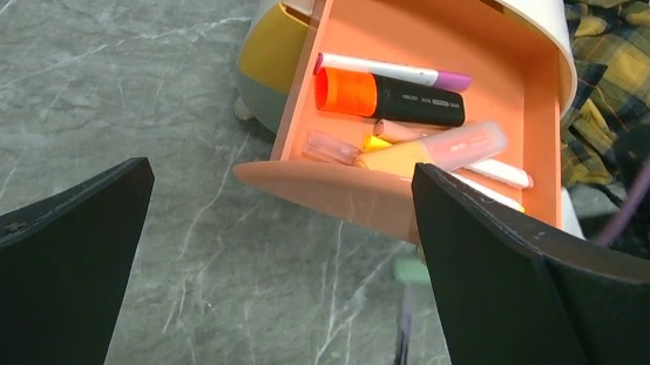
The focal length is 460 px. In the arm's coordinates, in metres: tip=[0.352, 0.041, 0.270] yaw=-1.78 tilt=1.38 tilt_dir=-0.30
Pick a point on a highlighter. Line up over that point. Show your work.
Highlighter: pixel (366, 95)
Where the gripper would land: (153, 275)
Gap right in the picture ≈ 0.077 m
Gap up in the picture ≈ 0.080 m
Picture right, in the arm's axes = (cos(yaw), sin(yaw)) = (cos(-1.78), sin(-1.78)) = (-0.208, -0.978)
Picture up, in the arm's axes = (-sin(yaw), cos(yaw)) = (0.978, -0.208)
Move = gap right · picture right + gap up · picture up = 0.077 · (-0.208, -0.978) + 0.080 · (0.978, -0.208) = (0.062, -0.092) m
Goal = tip + move = (0.352, 0.041) + (0.062, -0.092) = (0.414, -0.051) m
Length of the move = √(0.062² + (-0.092)²) = 0.111 m
Lined up before the move (within 0.02 m)? 0.111 ≥ 0.02, so no
